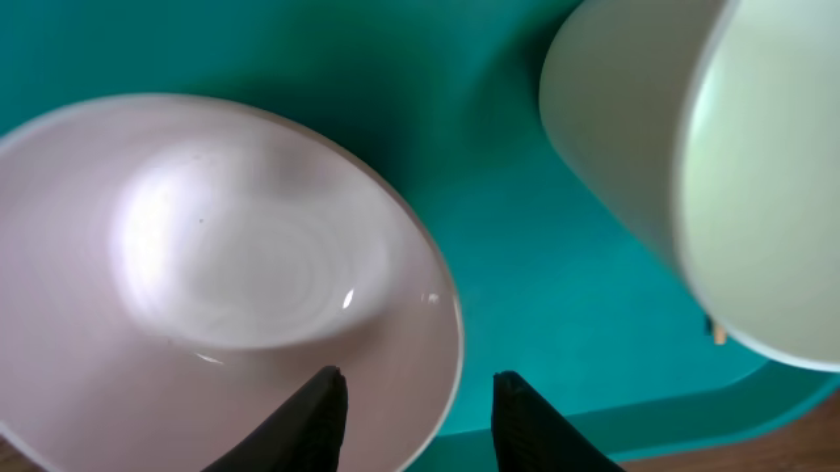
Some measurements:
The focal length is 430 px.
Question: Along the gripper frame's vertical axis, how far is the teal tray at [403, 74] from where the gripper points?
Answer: up 6.0 centimetres

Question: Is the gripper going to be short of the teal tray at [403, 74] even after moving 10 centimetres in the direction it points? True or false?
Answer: false

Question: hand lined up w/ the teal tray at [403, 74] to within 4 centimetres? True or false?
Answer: false

